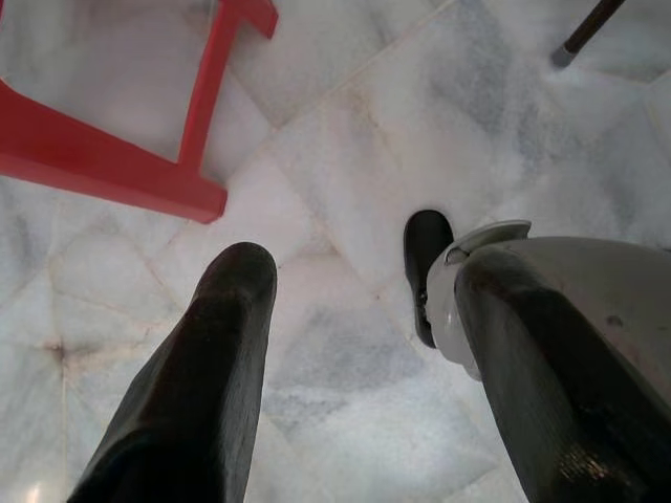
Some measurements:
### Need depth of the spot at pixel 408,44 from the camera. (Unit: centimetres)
60.2

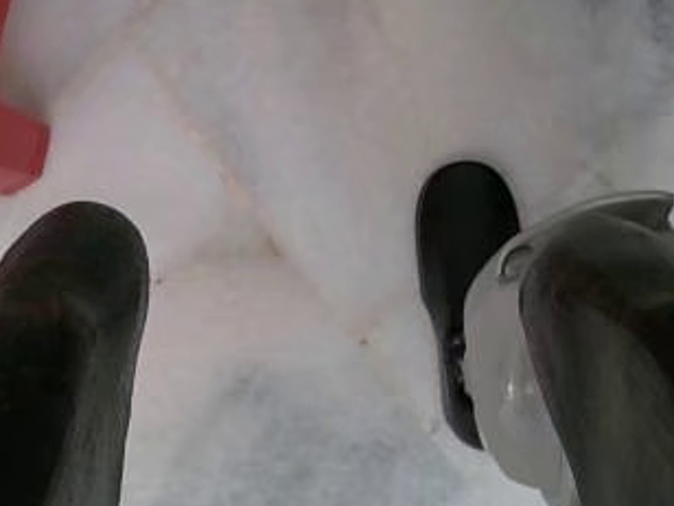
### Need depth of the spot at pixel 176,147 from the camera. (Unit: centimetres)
64.0

